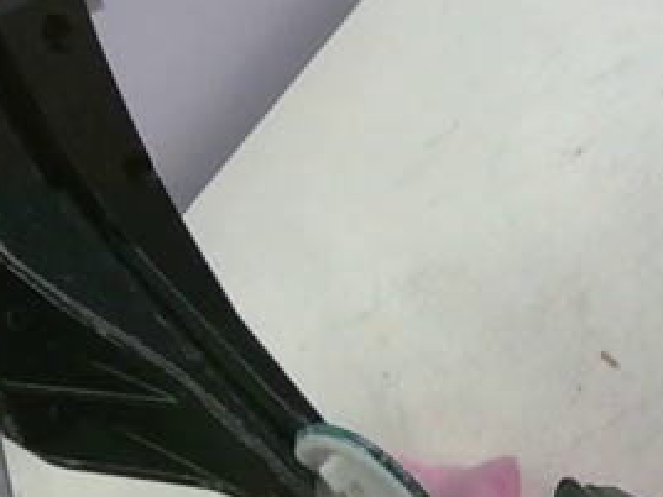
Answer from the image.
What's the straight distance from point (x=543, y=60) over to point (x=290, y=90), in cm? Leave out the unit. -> 23.3
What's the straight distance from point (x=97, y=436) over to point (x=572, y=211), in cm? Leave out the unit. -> 30.3
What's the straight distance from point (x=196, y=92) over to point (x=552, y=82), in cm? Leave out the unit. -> 30.9
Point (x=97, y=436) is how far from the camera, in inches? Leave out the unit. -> 8.8
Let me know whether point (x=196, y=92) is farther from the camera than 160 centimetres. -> No
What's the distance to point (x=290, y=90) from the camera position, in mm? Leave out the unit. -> 730
